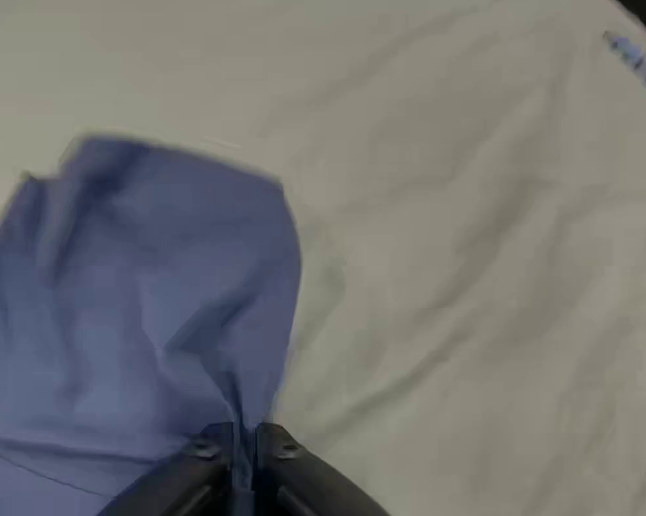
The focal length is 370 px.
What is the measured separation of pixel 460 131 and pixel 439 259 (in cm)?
8.8

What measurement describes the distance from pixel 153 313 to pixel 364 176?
0.117 m

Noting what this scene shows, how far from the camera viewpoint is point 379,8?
0.275 m

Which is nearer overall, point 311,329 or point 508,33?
point 311,329

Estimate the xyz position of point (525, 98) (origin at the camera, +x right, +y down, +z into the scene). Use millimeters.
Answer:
(147, -110, 227)

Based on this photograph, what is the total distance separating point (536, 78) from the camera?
0.795 feet

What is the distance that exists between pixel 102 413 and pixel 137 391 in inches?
0.68

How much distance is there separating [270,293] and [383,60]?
18.5cm

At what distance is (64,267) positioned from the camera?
0.132m

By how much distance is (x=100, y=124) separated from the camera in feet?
0.646

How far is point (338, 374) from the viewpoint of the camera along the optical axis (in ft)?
0.454

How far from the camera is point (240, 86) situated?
0.699ft

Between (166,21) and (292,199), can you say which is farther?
(166,21)

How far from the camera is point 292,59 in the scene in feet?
0.749

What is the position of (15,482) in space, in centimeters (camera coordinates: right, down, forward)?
(-11.8, 9.3, 9.4)

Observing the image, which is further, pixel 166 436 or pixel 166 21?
pixel 166 21

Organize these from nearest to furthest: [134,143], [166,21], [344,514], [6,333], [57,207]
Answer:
[344,514], [6,333], [57,207], [134,143], [166,21]

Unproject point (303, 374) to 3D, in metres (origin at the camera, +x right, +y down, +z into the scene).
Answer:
(-0.006, 0.044, 0.137)

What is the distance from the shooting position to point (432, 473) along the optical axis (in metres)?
0.123

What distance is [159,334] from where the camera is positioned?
0.412 ft

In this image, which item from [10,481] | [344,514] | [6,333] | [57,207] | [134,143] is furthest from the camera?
[134,143]

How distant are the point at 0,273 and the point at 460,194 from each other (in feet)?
0.749

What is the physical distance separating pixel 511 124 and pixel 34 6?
610mm
